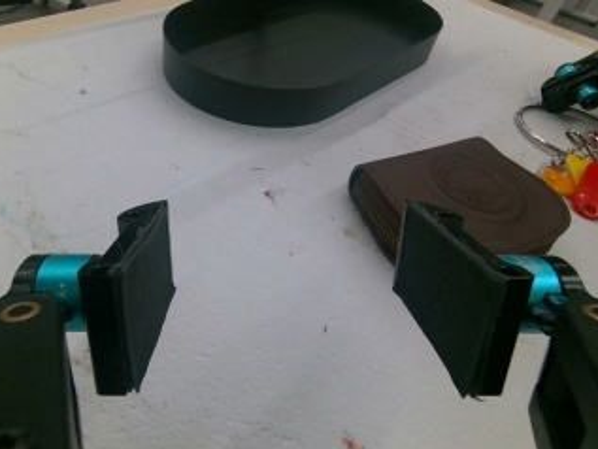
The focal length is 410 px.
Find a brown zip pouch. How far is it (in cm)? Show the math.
Position in the image: (459, 176)
Edge pixels: (356, 203), (553, 193)
Size in pixels = √((553 - 356)² + (203 - 193)²) = 197 px
Real size ≈ 11.4 cm
Distance = focal length × real size / size in pixels = 410 × 11.4 / 197 = 23.7 cm
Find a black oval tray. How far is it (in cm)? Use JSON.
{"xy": [272, 63], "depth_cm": 34.9}
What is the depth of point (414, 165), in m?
0.234
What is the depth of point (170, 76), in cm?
29.7
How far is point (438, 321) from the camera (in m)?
0.091
